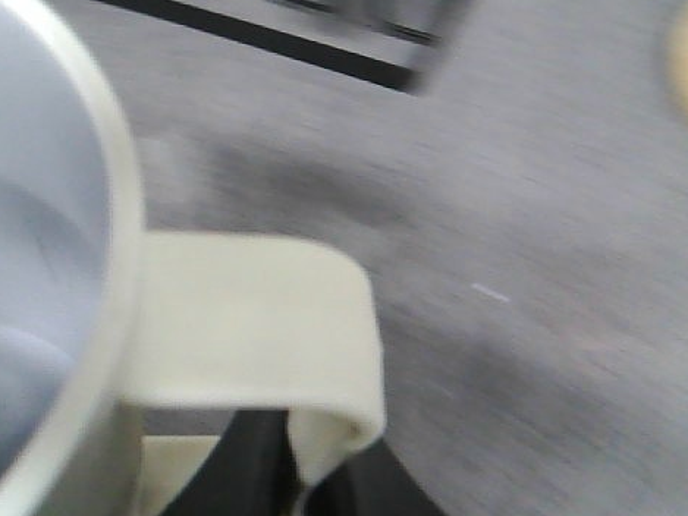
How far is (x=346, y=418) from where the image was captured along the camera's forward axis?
3.48 inches

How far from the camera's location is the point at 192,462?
13.8 centimetres

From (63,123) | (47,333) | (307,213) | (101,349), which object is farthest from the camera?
(307,213)

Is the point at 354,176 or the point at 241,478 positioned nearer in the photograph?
the point at 241,478

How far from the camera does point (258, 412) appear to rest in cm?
10.0

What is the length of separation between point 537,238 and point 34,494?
0.825 feet

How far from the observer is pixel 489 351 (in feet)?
0.860

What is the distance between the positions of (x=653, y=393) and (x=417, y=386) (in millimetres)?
78

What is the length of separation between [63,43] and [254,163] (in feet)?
0.767

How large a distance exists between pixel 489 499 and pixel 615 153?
155 mm

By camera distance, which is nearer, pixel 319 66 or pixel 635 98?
pixel 635 98

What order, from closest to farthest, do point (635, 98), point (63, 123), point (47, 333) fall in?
point (63, 123)
point (47, 333)
point (635, 98)

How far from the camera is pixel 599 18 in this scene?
35.1 centimetres

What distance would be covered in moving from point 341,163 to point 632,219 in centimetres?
11.8

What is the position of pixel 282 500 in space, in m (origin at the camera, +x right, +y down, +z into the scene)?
(-0.009, 0.034, 0.100)

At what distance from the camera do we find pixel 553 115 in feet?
1.052

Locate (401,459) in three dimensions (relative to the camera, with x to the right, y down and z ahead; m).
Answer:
(0.019, 0.067, 0.243)

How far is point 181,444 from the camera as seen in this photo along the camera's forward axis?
0.143 m

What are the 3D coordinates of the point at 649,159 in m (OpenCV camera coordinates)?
(0.123, -0.040, 0.305)

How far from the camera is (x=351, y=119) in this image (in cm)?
32.8

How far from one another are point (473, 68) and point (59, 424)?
0.308 m

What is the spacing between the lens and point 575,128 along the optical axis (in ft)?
1.036

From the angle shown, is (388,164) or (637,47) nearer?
(388,164)
